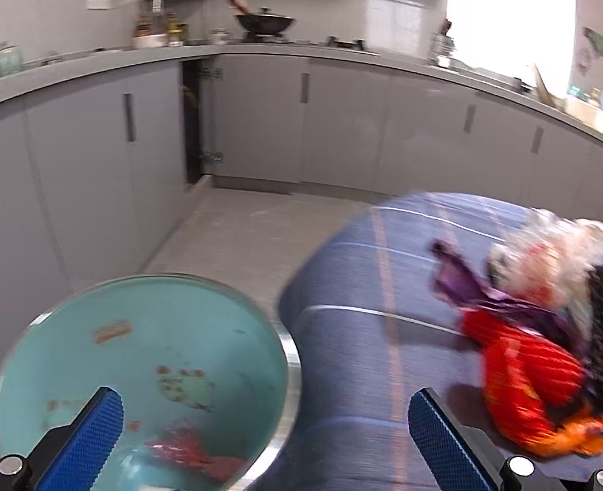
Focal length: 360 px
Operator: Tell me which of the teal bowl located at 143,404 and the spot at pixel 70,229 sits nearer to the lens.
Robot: the teal bowl located at 143,404
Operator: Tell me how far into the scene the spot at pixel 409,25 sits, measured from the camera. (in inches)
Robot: 72.6in
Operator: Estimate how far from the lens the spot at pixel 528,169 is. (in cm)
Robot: 165.8cm
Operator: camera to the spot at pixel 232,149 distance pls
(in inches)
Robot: 71.2in
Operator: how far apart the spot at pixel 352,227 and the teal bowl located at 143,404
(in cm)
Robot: 30.6cm
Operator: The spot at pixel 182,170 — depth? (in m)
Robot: 1.398m
